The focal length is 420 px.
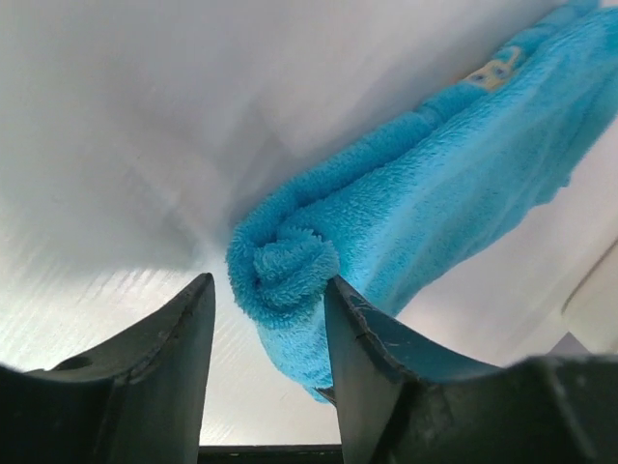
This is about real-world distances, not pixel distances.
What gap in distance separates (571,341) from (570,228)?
0.423 meters

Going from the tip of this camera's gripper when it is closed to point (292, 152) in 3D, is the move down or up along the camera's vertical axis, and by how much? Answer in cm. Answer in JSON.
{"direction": "up", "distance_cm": 4.7}

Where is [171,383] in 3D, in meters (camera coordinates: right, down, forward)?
(-0.028, 0.031, 0.082)

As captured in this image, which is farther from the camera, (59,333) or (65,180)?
(59,333)

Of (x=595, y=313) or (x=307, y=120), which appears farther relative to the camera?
(x=595, y=313)

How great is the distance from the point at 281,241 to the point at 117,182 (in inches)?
2.25

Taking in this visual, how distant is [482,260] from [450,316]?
0.056 meters

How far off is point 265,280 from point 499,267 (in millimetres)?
265

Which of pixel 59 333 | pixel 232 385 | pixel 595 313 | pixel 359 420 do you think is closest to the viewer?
pixel 359 420

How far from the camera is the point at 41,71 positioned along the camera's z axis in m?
0.091

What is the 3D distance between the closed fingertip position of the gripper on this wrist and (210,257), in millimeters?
25

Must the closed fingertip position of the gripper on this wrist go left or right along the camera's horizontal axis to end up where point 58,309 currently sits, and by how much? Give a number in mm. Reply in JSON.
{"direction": "left", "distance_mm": 65}

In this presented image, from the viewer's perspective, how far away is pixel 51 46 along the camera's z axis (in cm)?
8.9

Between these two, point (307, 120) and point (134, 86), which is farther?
point (307, 120)

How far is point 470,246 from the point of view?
9.19 inches

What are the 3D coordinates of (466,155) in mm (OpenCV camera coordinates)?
(62, -31, 171)

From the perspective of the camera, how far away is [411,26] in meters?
0.154

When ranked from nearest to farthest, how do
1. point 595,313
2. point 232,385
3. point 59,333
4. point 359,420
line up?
point 359,420
point 59,333
point 232,385
point 595,313

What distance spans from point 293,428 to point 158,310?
214mm

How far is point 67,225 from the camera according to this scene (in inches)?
4.45

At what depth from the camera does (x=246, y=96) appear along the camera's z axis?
0.127 m

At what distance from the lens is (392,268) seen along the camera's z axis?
0.191 m

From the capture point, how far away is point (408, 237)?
18.7 cm

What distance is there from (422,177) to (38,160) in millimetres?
127

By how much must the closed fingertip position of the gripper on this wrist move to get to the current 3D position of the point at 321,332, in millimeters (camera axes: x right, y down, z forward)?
(19, 21, 16)

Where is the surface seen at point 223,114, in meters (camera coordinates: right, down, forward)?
(-0.026, -0.036, 0.126)

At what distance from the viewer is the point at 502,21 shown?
0.602 feet
